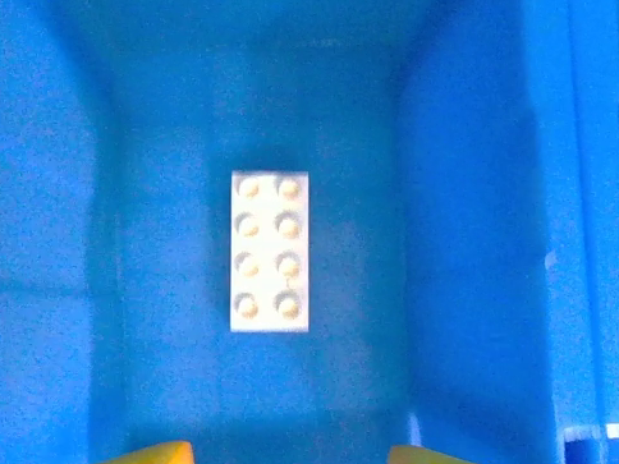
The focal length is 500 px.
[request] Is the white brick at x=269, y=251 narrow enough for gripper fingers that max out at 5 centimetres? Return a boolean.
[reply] true
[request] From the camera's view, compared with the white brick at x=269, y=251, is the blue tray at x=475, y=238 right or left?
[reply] right
